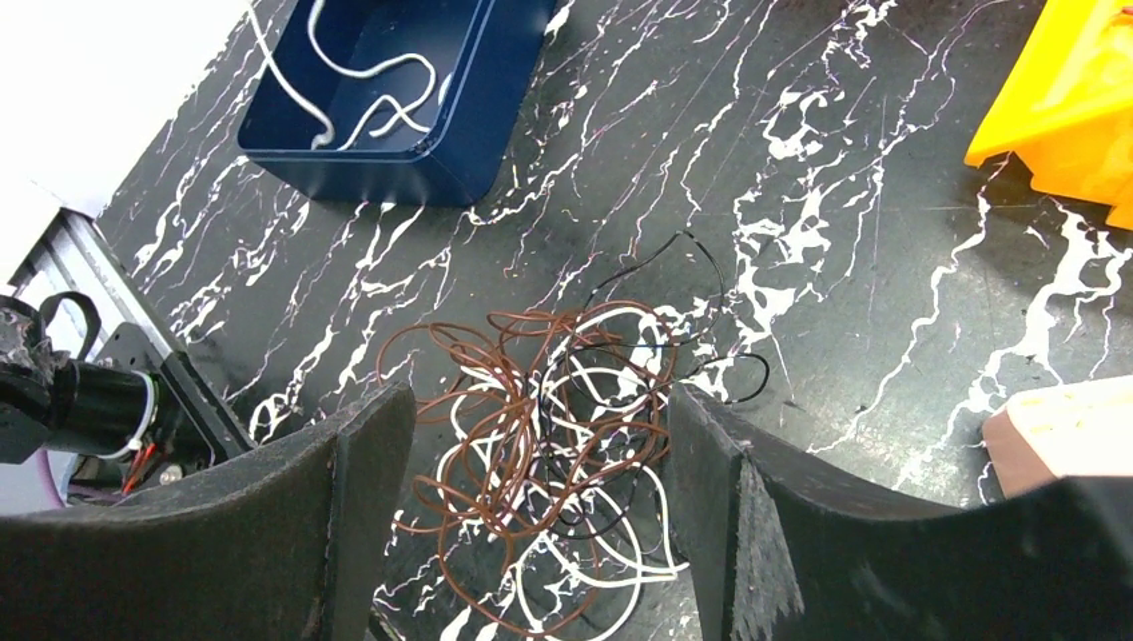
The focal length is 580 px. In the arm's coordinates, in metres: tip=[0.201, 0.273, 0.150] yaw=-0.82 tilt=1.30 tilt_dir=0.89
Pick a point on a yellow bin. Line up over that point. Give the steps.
Yellow bin: at (1060, 116)
Spot straight below the gripper: (677, 469)
Offset right in the image ≈ 0.154 m
Offset up in the image ≈ 0.097 m
Image right, in the arm's axes = (cos(yaw), sin(yaw)) = (cos(-0.82), sin(-0.82)) = (0.682, -0.731)
Image up, in the arm's axes = (-sin(yaw), cos(yaw)) = (0.731, 0.682)
Move = offset right · image right + offset up · image up = 0.154 · (0.682, -0.731) + 0.097 · (0.731, 0.682) = (0.176, -0.046) m
Target = tip + move = (0.201, 0.273) + (0.176, -0.046) = (0.377, 0.227) m
Length of the move = √(0.176² + (-0.046)²) = 0.182 m
Already lined up (within 0.02 m)? 0.182 ≥ 0.02, so no
